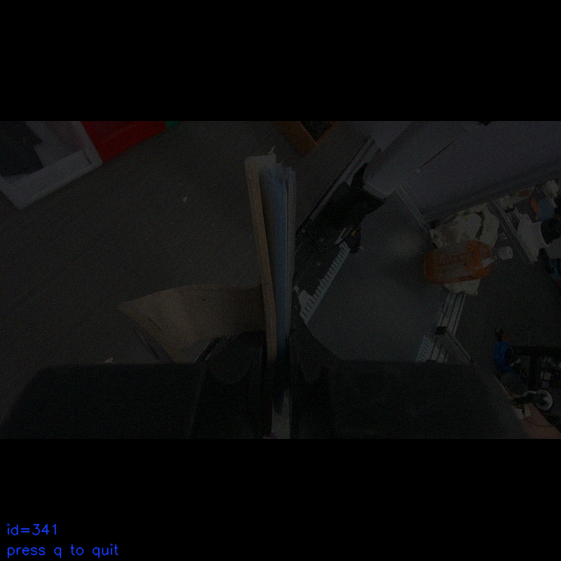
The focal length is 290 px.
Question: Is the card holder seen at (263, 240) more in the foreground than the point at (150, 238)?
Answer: Yes

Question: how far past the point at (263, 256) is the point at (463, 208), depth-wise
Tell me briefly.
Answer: I'd say 70.2 cm.

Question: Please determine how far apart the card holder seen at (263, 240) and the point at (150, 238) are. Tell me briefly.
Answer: Roughly 41.0 cm in a straight line.

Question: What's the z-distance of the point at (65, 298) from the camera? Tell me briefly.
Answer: The camera is 38.1 cm from the point at (65, 298).

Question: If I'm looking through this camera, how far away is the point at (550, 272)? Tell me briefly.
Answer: Around 420.5 cm.

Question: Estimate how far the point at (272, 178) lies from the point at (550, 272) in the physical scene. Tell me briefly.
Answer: About 575.2 cm, straight-line.

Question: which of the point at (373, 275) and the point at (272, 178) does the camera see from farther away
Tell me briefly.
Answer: Farther: the point at (373, 275)

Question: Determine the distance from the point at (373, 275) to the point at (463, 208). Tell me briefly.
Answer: About 34.9 cm apart.

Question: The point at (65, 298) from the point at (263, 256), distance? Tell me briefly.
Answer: That's roughly 40.2 cm.

